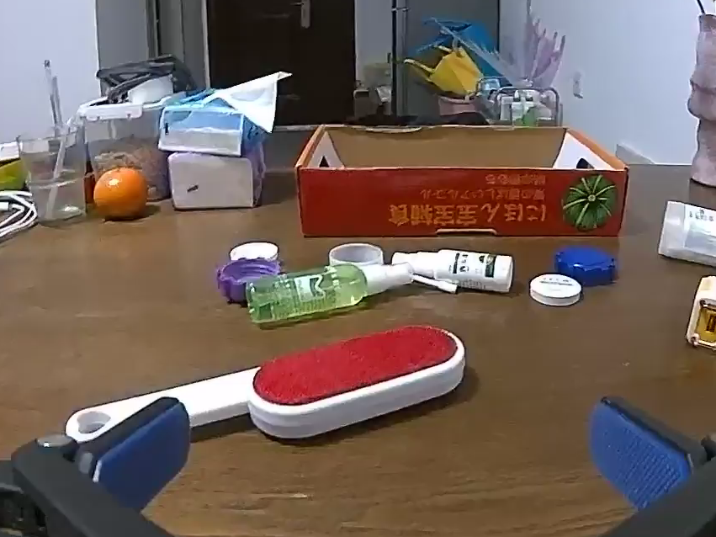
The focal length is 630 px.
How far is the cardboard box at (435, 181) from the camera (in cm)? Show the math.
Real size ≈ 32.4 cm
Edge pixels: (298, 181), (626, 181)
Apparent size = 626 − 298 = 328 px
Distance = focal length × real size ÷ apparent size = 630 × 32.4 ÷ 328 = 62.2 cm
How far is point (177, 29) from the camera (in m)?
4.084
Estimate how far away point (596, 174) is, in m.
0.595
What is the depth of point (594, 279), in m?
0.513
